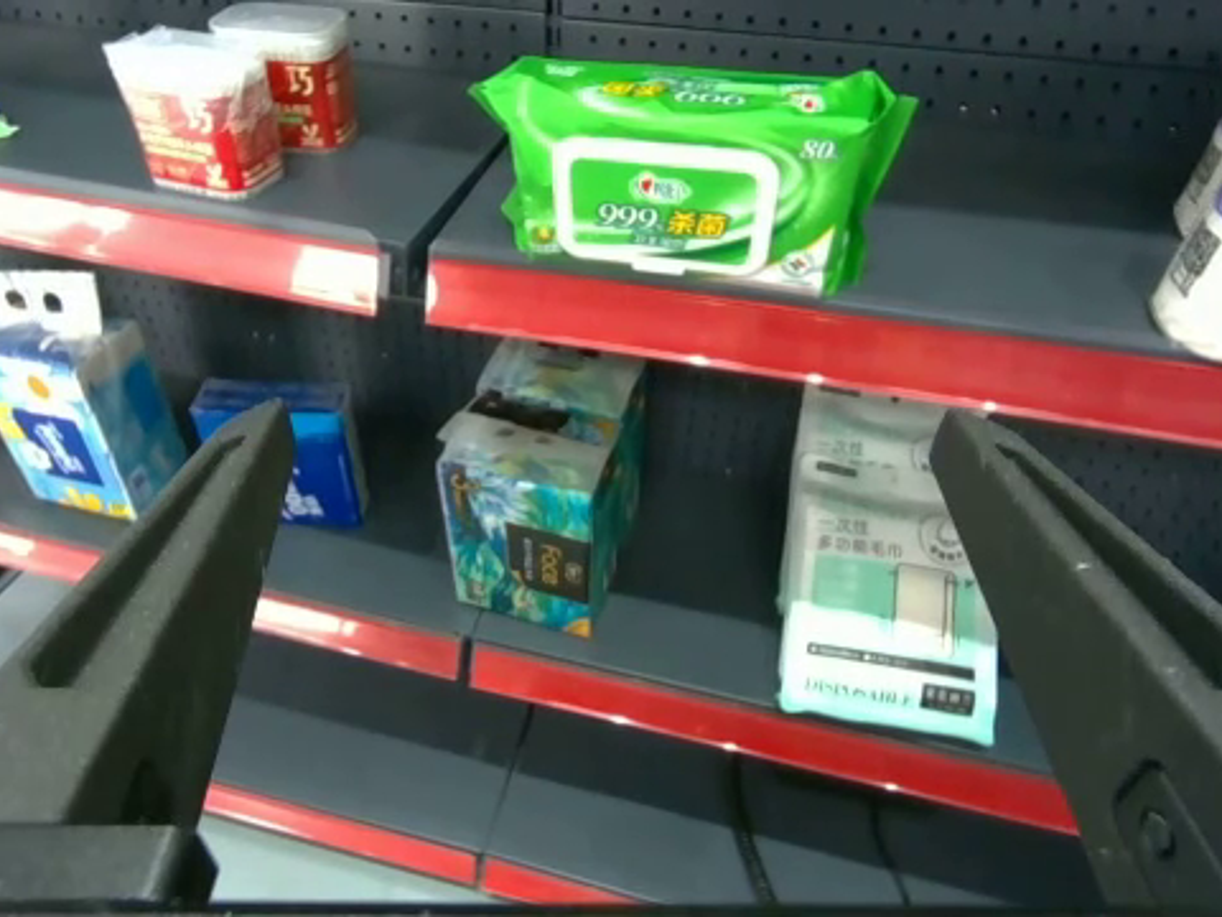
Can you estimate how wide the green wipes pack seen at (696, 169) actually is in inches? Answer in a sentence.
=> A gripper closing on the green wipes pack seen at (696, 169) needs an opening of about 4.1 in.
